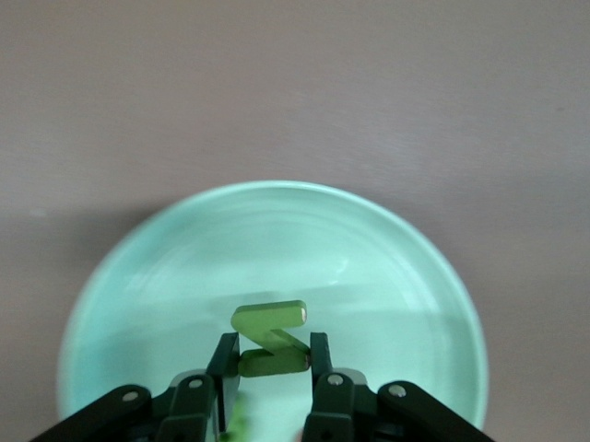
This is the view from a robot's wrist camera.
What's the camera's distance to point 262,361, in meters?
0.150

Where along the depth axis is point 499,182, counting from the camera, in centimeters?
18.5

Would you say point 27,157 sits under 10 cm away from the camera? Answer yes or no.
no

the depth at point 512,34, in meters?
0.180

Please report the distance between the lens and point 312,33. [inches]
7.0

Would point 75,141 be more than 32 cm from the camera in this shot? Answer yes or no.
no

